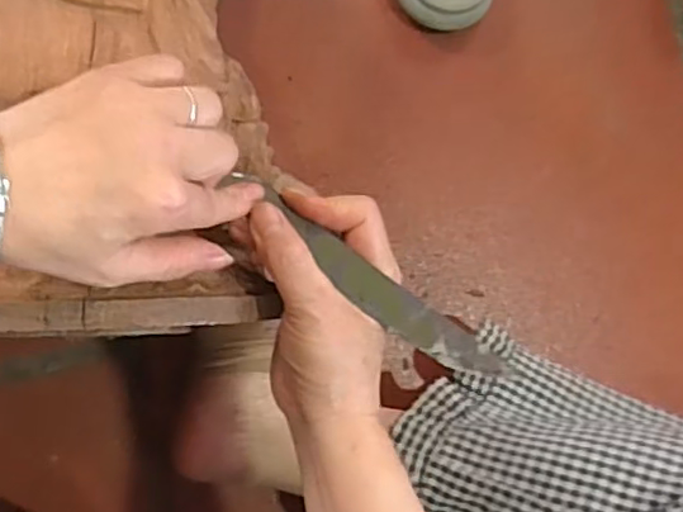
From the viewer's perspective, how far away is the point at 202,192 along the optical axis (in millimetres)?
332

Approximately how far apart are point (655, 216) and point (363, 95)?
261 mm

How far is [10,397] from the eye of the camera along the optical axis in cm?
52.9

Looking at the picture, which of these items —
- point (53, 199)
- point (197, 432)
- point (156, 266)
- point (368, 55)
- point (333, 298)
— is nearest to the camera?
point (53, 199)

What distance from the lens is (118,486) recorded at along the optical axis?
1.774 feet

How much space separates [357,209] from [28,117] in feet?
0.554

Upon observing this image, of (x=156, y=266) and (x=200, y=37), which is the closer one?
(x=156, y=266)

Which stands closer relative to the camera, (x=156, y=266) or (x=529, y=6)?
(x=156, y=266)

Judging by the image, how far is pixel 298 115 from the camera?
0.594 m

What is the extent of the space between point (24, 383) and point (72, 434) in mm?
52

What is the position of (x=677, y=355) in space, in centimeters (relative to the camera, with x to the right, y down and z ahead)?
(26.9, 8.1, 65.5)

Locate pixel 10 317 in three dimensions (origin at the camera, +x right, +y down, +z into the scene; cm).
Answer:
(-15.5, 2.9, 33.3)

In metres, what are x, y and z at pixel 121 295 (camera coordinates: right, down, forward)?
(-0.106, 0.019, 0.346)

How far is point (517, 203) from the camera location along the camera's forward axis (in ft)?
2.080

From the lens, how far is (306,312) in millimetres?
363

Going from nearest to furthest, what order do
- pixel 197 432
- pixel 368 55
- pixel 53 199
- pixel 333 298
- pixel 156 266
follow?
pixel 53 199 → pixel 156 266 → pixel 333 298 → pixel 197 432 → pixel 368 55

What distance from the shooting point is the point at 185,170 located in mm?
310

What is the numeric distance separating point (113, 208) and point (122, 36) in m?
0.132

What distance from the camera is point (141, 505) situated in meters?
0.542

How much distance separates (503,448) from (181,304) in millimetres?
252

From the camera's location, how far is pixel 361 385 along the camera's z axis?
376 millimetres

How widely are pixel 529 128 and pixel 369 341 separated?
329 mm
